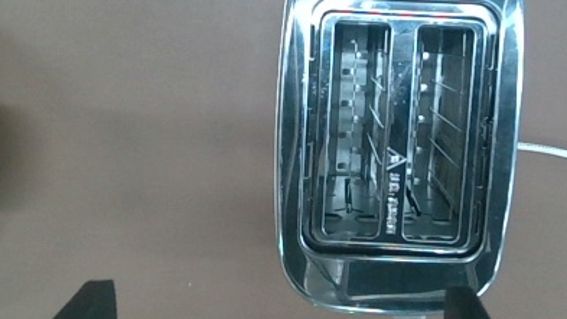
The toaster is located 8 inches from the end effector's fingertips.
